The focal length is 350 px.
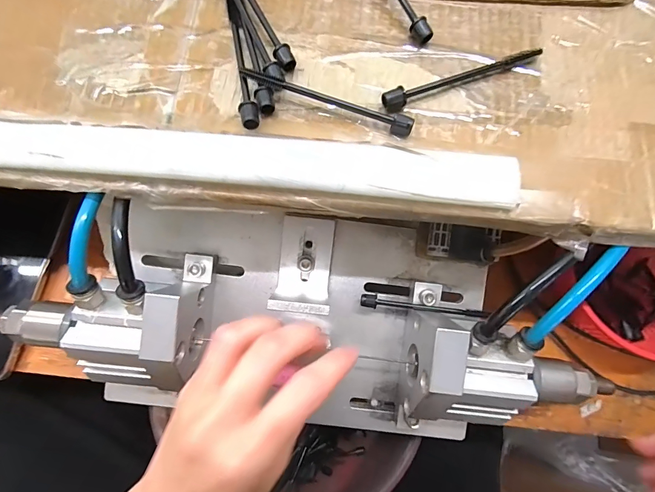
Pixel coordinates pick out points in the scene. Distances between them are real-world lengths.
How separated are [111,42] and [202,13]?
0.058m

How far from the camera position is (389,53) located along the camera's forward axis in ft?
0.694

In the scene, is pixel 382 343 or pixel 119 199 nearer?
pixel 119 199

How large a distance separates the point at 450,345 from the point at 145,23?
269 mm

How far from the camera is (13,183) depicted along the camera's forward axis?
192mm

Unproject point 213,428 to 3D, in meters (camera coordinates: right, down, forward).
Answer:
(-0.049, 0.077, 0.149)

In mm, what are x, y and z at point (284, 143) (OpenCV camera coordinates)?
(-23, -53, 183)

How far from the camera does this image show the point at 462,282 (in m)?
0.266

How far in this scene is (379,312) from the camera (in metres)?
0.267

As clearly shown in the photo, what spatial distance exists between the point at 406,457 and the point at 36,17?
21.35 inches

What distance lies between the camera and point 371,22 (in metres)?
0.217

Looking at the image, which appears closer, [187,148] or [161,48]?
[187,148]

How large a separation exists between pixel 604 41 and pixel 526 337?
18.5cm

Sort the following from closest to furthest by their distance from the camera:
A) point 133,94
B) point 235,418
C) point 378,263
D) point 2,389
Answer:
point 235,418 < point 133,94 < point 378,263 < point 2,389

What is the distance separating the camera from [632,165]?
192 millimetres

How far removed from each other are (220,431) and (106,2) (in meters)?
0.265

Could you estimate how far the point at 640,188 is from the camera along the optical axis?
18.9 cm

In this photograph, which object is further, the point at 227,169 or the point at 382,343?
the point at 382,343

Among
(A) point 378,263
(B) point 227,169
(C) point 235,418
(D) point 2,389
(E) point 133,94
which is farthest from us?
(D) point 2,389

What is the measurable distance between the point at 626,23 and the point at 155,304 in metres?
0.328

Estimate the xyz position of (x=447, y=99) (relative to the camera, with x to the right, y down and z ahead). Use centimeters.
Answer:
(6.9, -8.5, 20.1)

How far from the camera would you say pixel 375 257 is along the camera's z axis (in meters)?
0.266

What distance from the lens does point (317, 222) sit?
25.8 cm
